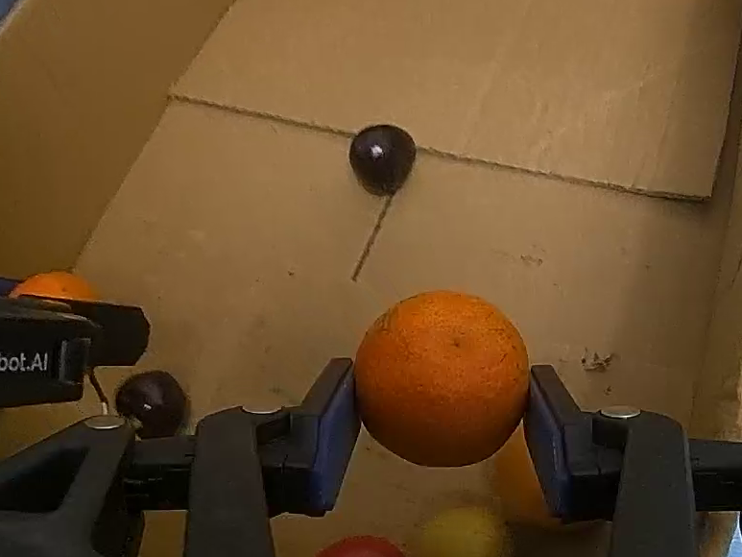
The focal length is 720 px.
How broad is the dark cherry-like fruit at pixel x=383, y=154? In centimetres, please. 2.5 cm.
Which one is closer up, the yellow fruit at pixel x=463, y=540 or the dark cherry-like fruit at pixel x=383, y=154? The yellow fruit.
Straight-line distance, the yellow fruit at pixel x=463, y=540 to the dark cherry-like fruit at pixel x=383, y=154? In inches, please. 5.9 in.
